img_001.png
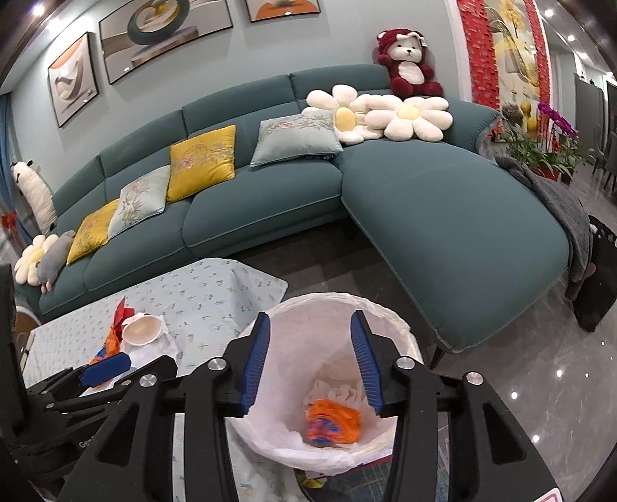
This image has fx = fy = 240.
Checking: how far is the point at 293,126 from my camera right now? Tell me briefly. Roughly 101.1 centimetres.
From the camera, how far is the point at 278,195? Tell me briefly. 89.8 centimetres or so.
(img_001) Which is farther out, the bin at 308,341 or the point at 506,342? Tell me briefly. My answer is the point at 506,342.
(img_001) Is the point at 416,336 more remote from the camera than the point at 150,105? no
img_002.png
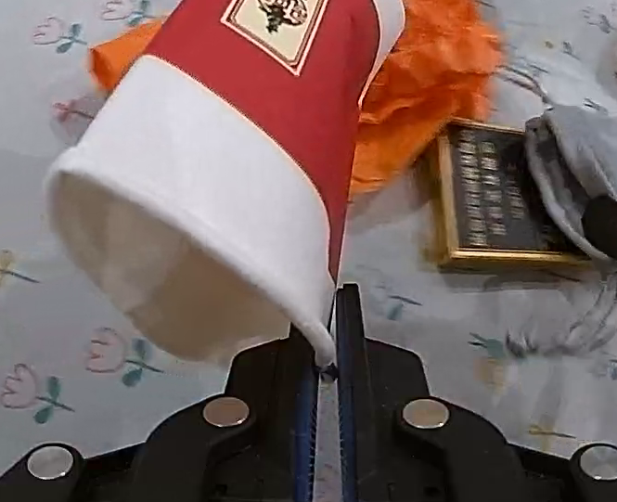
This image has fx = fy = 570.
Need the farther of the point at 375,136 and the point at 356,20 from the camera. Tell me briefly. Looks like the point at 375,136.
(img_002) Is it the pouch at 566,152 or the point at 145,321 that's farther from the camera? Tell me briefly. The pouch at 566,152 sits farther back.
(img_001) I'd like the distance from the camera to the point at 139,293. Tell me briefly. Depth: 49.2 centimetres.
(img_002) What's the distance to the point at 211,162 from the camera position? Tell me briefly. Looks like 8.9 centimetres.
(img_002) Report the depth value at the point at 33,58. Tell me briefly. 19.1 centimetres.
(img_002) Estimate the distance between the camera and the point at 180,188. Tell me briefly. Approximately 8.5 centimetres.
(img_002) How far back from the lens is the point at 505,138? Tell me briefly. Maybe 20.8 centimetres.
